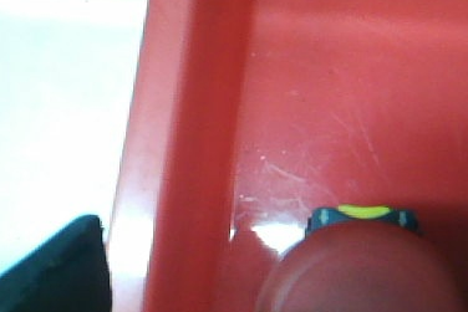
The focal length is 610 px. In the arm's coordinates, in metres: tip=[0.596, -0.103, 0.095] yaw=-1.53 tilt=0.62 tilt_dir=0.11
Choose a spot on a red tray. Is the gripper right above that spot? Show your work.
Red tray: at (448, 67)
Going straight down, the gripper lands at: (320, 255)
Error right in the picture: about 0.037 m
Error up in the picture: about 0.054 m
Picture right, in the arm's axes = (cos(yaw), sin(yaw)) = (cos(-1.53), sin(-1.53)) = (0.041, -0.999)
Picture up, in the arm's axes = (-sin(yaw), cos(yaw)) = (0.999, 0.041)
Move = error right * picture right + error up * picture up = 0.037 * (0.041, -0.999) + 0.054 * (0.999, 0.041) = (0.055, -0.035) m
Goal = tip + move = (0.596, -0.103) + (0.055, -0.035) = (0.651, -0.138) m
Length of the move = sqrt(0.055^2 + (-0.035)^2) = 0.065 m
Lined up (within 0.02 m)? 0.065 >= 0.02, so no
